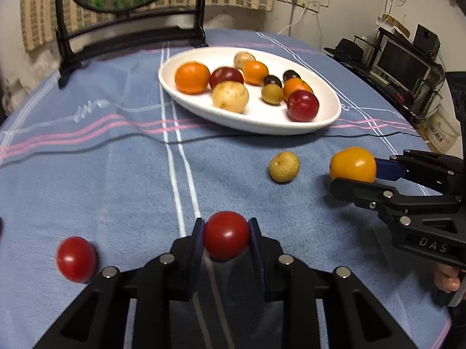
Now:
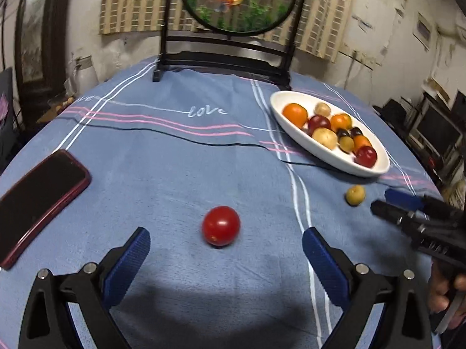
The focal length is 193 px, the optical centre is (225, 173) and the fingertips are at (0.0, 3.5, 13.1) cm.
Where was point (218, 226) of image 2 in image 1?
[66, 263]
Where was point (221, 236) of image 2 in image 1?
[71, 274]
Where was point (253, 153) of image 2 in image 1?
[126, 147]
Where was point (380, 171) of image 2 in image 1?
[326, 121]
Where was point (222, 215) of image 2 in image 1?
[69, 249]
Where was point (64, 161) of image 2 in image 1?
out of view
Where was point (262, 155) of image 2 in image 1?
[136, 146]
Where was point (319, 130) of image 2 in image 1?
[217, 87]
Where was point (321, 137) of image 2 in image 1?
[219, 96]
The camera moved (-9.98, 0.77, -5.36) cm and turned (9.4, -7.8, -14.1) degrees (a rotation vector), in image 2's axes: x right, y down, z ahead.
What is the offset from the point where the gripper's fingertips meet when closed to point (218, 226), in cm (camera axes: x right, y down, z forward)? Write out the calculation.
In image 1: (66, 263)
Lens distortion: too large to triangulate
Estimated depth ~ 13.7 cm
Right of the camera = (x - centre x) * depth / focal length = (218 - 225) * 13.7 / 193 = -0.5 cm
Down from the camera = (y - centre y) * depth / focal length = (226 - 173) * 13.7 / 193 = 3.8 cm
From the fingertips = (right, down, depth) - fingertips = (-0.5, 3.8, 13.7) - (0.0, 3.5, 13.1) = (-0.5, 0.3, 0.6) cm
Between the fingers? maybe
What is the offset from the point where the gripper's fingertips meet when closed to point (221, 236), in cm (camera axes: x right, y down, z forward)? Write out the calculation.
In image 1: (71, 274)
Lens distortion: too large to triangulate
Estimated depth ~ 13.7 cm
Right of the camera ~ -0.3 cm
Down from the camera ~ 4.7 cm
From the fingertips = (right, down, depth) - fingertips = (-0.3, 4.7, 13.7) - (0.0, 3.5, 13.1) = (-0.3, 1.2, 0.6) cm
Between the fingers? maybe
